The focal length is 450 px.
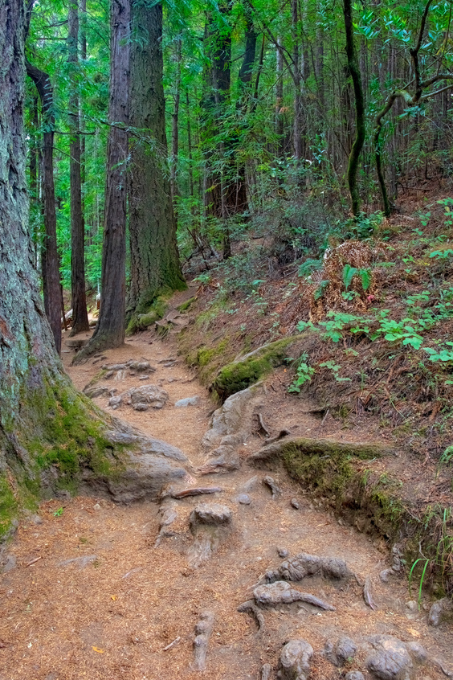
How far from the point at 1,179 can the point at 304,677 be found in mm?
3463

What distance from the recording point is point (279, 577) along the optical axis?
2.66 meters

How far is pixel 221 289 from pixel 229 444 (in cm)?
486

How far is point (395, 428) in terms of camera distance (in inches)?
134

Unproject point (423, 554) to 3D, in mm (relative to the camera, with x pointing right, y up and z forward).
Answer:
(1141, -1241, 2578)

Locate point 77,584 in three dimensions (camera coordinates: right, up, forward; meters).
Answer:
(-0.91, -1.49, 2.68)

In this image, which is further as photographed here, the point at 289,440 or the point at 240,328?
the point at 240,328

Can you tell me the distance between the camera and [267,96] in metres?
9.28

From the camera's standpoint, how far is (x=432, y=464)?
3.00 metres

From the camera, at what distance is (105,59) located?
13.0 meters

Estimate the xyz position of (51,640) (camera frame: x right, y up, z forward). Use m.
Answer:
(-0.91, -1.55, 2.27)

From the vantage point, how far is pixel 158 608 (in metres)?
2.55

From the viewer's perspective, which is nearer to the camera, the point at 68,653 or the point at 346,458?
the point at 68,653

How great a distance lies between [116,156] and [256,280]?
4.30 meters

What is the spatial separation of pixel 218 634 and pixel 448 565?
130 centimetres

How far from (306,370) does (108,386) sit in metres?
3.63

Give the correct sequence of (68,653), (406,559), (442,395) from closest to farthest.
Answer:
(68,653), (406,559), (442,395)

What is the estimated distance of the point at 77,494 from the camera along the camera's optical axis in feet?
11.6

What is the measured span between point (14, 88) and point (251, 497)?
11.6 ft

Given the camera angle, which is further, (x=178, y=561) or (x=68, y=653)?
(x=178, y=561)

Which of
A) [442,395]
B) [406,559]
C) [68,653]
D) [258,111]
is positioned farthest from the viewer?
[258,111]

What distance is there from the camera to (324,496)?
133 inches

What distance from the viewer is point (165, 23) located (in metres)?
11.1
